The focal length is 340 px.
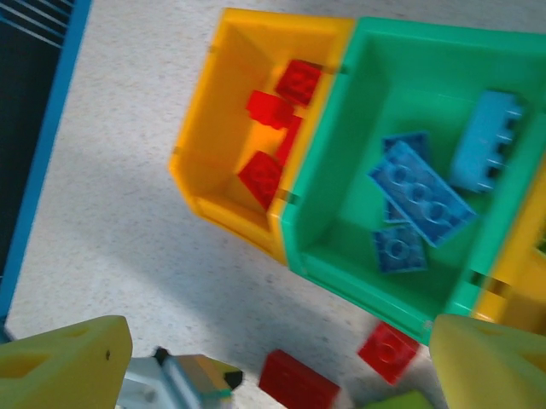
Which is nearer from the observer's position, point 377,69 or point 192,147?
point 377,69

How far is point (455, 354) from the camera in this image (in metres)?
0.081

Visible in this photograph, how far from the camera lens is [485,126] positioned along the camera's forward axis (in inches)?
8.19

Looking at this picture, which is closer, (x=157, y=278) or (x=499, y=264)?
(x=499, y=264)

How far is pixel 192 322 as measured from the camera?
1.173 ft

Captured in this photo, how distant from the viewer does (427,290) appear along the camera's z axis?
0.754ft

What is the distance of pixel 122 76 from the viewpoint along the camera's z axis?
0.466 m

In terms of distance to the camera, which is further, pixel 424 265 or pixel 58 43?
pixel 58 43

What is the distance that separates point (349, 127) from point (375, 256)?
4.01 inches

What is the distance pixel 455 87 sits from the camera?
0.225 metres

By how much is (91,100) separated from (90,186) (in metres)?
0.133

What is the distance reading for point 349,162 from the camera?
0.255 metres

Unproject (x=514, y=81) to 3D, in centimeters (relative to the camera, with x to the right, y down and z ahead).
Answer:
(13.9, -7.3, 19.1)

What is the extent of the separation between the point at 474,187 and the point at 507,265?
0.065 meters

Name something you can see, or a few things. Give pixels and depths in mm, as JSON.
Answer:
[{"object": "green bin", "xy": [401, 51], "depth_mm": 210}, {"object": "blue bricks", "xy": [420, 192], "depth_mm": 212}]

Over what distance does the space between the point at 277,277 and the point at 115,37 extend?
0.431m

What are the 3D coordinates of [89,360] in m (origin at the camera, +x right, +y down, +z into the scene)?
(-0.041, 0.034, 0.074)

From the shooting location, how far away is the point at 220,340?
33.7cm
